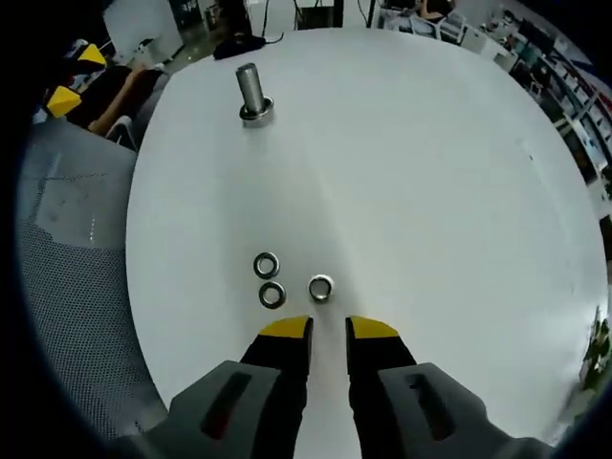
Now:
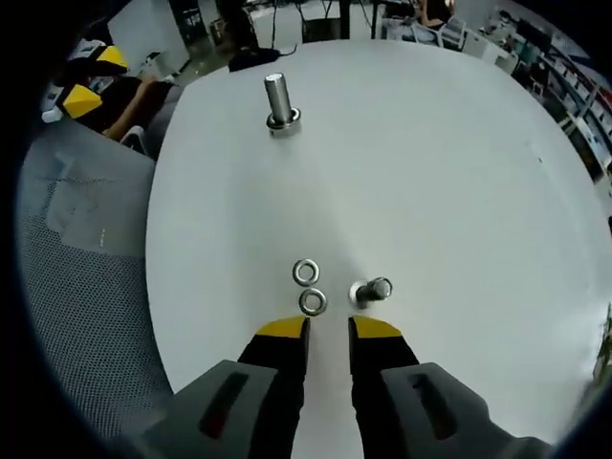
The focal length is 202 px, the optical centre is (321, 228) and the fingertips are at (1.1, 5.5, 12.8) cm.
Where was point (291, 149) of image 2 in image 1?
[264, 140]
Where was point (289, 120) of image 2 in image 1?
[261, 111]
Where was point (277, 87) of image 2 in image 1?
[249, 78]
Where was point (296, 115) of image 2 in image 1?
[270, 105]
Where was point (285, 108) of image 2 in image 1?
[258, 98]
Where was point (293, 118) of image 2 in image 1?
[265, 108]
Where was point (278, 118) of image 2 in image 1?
[251, 108]
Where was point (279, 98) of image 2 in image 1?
[251, 88]
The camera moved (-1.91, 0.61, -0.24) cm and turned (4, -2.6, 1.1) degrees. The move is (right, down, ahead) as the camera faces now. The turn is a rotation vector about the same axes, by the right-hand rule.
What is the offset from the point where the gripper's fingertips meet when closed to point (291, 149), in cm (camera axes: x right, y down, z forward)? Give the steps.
In image 1: (264, 140)
Lens distortion: too large to triangulate
Depth by eye ≈ 18.5 cm
Right of the camera ≈ -3.0 cm
Down from the camera ≈ -7.7 cm
Offset = (right, down, depth) − fingertips = (-3.0, -7.7, 18.5) − (1.1, 5.5, 12.8) = (-4.1, -13.2, 5.7) cm
If I closed now, would that point be between the fingertips? no
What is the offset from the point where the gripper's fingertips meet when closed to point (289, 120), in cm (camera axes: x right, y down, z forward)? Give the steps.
In image 1: (261, 111)
Lens distortion: too large to triangulate
Depth by eye ≈ 18.0 cm
Right of the camera ≈ -3.2 cm
Down from the camera ≈ -10.8 cm
Offset = (right, down, depth) − fingertips = (-3.2, -10.8, 18.0) − (1.1, 5.5, 12.8) = (-4.3, -16.3, 5.2) cm
If I closed now, would that point be between the fingertips? no
